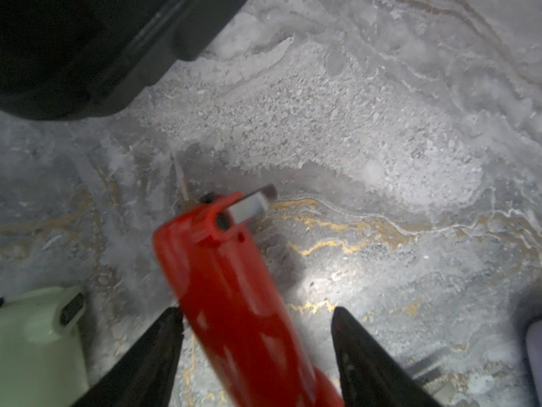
what in-plane offset gets the end effector aligned with the red flashlight at (x=235, y=298) in the wrist cam view
A rough figure will do.
Answer: left: 0 inches / up: 1 inch
In order to align with the pale green flashlight at (x=7, y=345), should the arm translate left or right?
Answer: left
What's the distance to the pale green flashlight at (x=7, y=345) from the camera position? A rough figure will do.
Answer: approximately 3 inches
